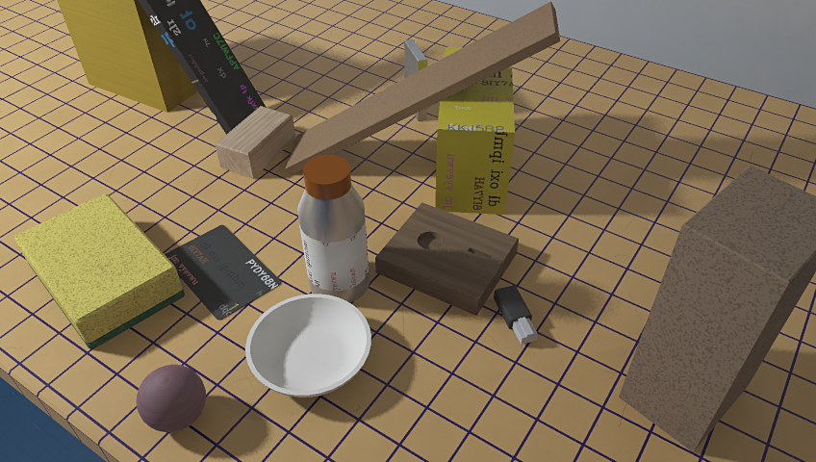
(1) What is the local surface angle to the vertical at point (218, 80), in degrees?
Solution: 31°
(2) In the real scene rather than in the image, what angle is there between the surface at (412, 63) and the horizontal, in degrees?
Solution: 89°
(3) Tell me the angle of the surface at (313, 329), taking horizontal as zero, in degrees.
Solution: 7°
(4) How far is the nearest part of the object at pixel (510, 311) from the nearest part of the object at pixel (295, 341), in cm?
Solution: 9.5 cm
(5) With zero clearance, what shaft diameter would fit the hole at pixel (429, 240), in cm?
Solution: 1.9 cm
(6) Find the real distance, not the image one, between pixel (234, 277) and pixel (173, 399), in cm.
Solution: 13.1 cm
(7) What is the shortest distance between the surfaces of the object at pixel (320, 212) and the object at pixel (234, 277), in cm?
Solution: 2.1 cm
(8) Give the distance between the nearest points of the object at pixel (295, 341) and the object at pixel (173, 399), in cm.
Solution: 2.9 cm
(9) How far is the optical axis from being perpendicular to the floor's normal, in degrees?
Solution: 44°
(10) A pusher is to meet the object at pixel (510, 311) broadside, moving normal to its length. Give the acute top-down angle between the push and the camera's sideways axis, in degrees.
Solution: 16°
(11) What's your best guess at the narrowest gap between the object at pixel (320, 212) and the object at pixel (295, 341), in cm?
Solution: 0.8 cm
